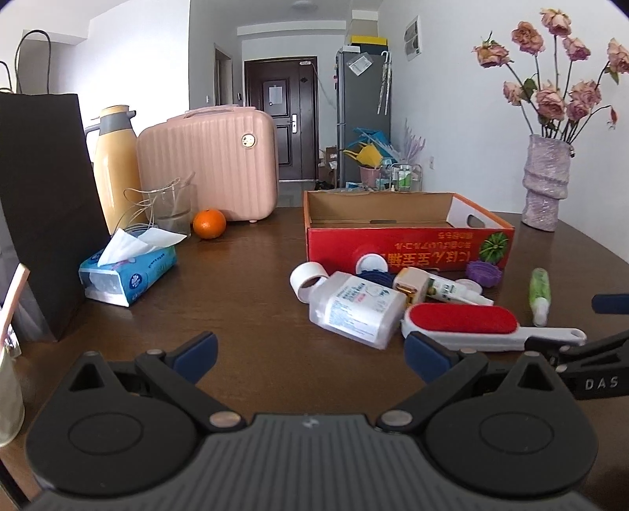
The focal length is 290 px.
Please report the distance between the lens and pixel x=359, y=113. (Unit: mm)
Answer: Depth: 2866 mm.
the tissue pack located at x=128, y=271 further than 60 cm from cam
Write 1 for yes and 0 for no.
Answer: 0
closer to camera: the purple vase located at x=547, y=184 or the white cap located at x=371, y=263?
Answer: The closer one is the white cap.
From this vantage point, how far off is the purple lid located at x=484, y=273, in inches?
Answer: Close to 14.4 in.
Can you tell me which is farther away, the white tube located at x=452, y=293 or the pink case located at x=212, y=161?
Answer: Probably the pink case.
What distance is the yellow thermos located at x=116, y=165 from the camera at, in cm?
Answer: Maybe 54.4 cm.
